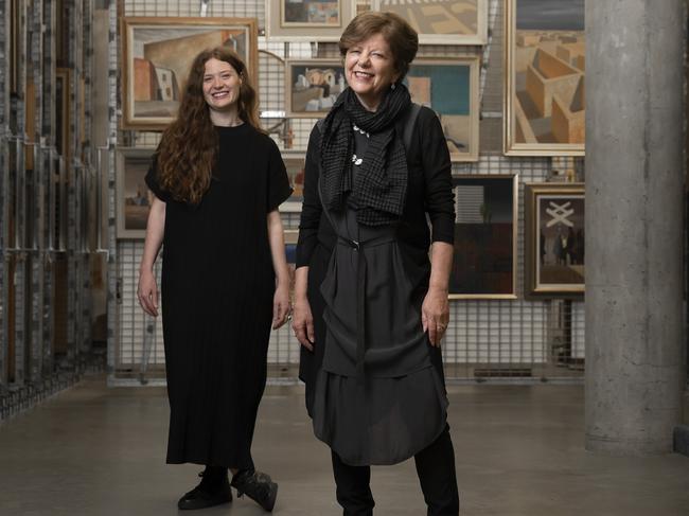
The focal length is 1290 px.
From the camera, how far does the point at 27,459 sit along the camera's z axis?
6133mm

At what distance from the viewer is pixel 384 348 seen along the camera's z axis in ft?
11.6

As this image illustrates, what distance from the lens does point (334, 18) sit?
9.74 m

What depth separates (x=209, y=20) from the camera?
9.62m

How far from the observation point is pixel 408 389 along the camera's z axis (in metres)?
3.51

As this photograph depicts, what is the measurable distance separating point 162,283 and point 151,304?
0.10 m

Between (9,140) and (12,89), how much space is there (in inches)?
14.3

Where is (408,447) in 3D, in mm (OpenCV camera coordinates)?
(173, 513, 3490)

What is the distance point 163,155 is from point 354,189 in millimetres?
1555

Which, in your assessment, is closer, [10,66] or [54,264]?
[10,66]

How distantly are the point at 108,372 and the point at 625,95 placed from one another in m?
4.93

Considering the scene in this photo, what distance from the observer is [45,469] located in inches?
229

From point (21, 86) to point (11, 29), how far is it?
0.38 meters

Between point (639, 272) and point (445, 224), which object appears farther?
point (639, 272)

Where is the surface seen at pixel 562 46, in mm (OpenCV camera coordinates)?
(1660, -1615, 9844)

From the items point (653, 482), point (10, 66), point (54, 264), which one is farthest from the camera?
point (54, 264)

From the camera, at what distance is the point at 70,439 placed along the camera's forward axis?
6816mm

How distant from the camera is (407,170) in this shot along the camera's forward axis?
3.54m

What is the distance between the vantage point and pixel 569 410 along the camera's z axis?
814 cm

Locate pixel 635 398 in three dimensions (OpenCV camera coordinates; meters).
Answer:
(1.41, 0.68, 6.27)

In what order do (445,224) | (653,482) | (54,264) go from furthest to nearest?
1. (54,264)
2. (653,482)
3. (445,224)

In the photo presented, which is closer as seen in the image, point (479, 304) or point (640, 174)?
point (640, 174)

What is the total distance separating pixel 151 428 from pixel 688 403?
344cm
